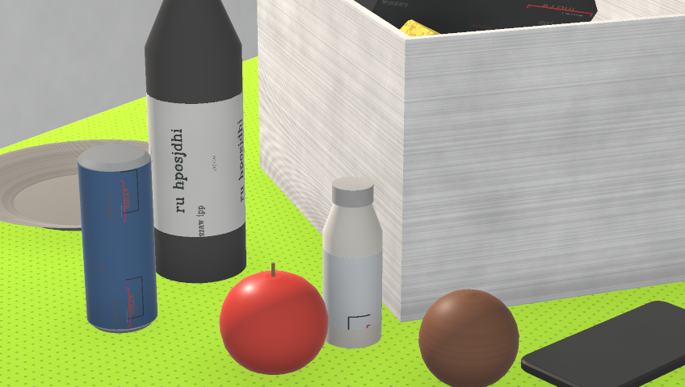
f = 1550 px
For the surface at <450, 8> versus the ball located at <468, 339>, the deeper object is the surface at <450, 8>.
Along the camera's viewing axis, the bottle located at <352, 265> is 111 centimetres out.
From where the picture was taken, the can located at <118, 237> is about 112 centimetres away.
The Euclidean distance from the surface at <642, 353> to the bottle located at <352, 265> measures 22 centimetres.
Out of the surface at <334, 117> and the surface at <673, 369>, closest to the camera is the surface at <673, 369>.
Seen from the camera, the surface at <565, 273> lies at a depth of 121 centimetres.
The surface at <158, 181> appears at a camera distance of 123 centimetres.
